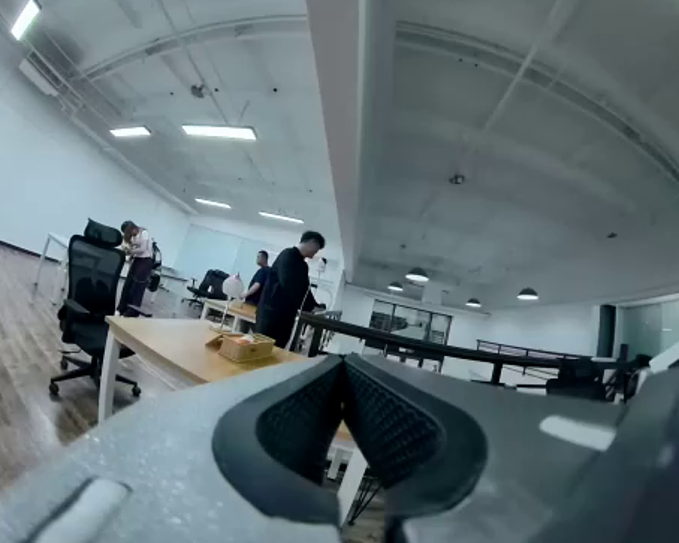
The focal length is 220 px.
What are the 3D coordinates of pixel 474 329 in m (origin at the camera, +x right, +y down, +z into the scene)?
(4.531, 2.054, 6.929)

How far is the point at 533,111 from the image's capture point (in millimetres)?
1773

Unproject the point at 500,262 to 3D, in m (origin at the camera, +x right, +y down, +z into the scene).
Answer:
(4.609, -0.167, 5.686)

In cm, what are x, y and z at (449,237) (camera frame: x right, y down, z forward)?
(274.3, -82.1, 524.7)

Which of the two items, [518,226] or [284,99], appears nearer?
[284,99]

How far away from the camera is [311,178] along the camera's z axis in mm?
4783

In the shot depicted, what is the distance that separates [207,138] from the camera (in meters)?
3.884

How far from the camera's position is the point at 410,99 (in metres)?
2.214

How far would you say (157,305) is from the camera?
423.9 cm

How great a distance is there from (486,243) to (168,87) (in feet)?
24.608

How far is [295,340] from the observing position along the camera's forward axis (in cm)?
161.5

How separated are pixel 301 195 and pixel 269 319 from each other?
440.1 centimetres

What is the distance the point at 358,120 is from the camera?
117.9cm

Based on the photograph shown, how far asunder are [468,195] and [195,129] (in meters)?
4.598

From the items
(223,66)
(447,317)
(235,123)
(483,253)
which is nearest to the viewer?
(223,66)

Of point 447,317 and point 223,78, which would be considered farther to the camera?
point 447,317

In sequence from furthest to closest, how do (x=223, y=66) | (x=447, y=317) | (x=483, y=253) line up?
(x=447, y=317) → (x=483, y=253) → (x=223, y=66)

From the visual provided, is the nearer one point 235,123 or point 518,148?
point 518,148

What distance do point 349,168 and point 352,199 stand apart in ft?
1.813

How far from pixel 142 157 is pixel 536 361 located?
7.938m

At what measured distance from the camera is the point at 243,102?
9.356 ft

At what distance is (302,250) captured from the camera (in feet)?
7.417

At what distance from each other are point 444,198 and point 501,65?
268.5 centimetres
